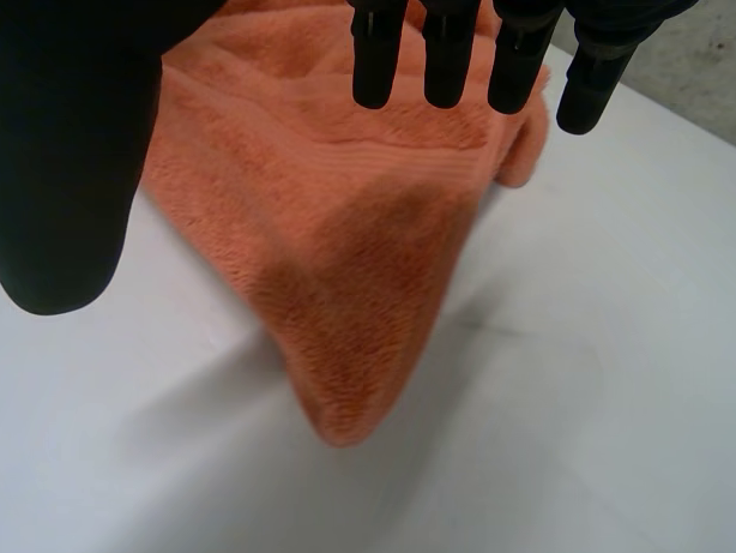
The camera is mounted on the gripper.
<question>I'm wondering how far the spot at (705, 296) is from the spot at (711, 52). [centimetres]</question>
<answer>38.5 cm.</answer>
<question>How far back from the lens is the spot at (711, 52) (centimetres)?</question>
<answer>53.5 cm.</answer>
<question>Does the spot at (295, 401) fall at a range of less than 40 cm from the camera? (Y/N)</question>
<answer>Y.</answer>
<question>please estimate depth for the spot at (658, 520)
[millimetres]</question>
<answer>199 mm.</answer>
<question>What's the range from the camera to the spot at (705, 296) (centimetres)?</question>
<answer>31.3 cm.</answer>
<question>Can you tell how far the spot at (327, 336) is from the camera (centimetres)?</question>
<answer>17.6 cm.</answer>
